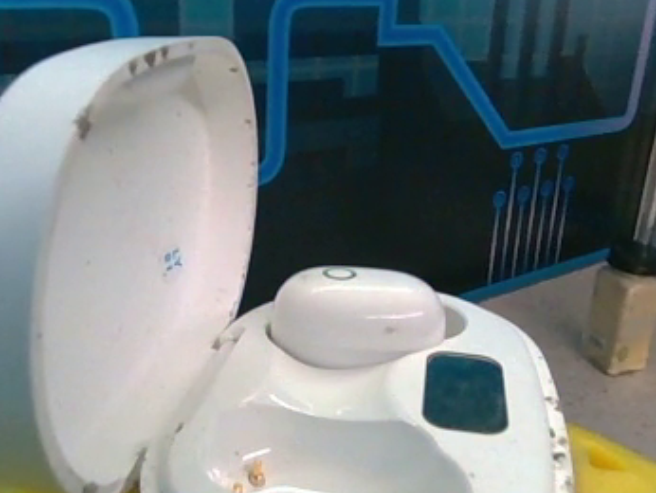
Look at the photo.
Question: Judge whether the spot at (133, 198) lies more than 4.2 cm away from the camera.
Answer: Yes.

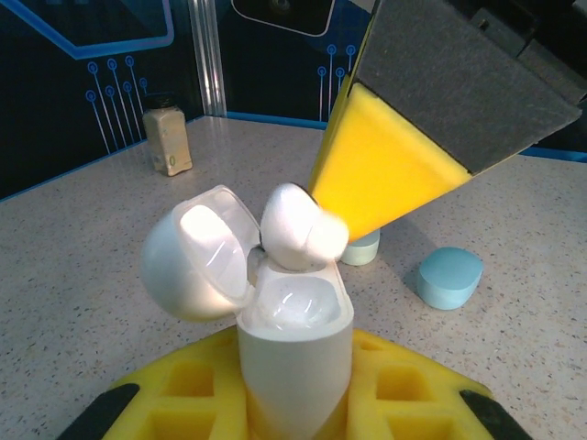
Question: Judge whether the white charging case at (293, 335) lies more than 11 cm away from the camera.
Answer: No.

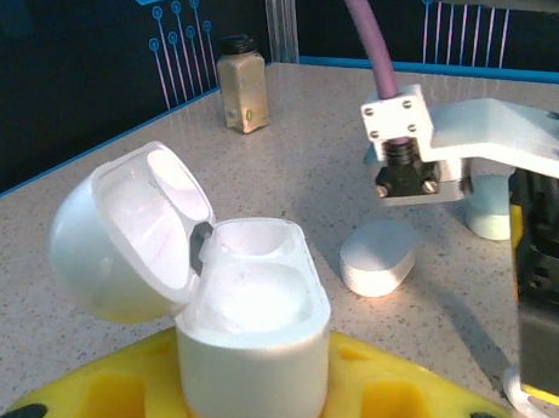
Question: Judge whether the lid at (125, 236) lies more than 12 cm away from the camera.
Answer: No.

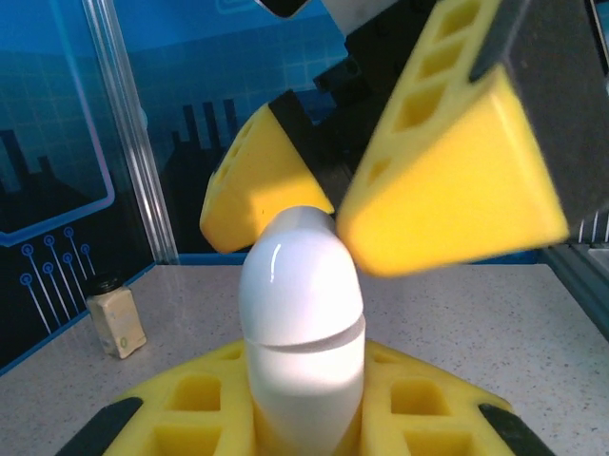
Question: Judge whether the charging case at (303, 313) lies more than 4 cm away from the camera.
Answer: Yes.

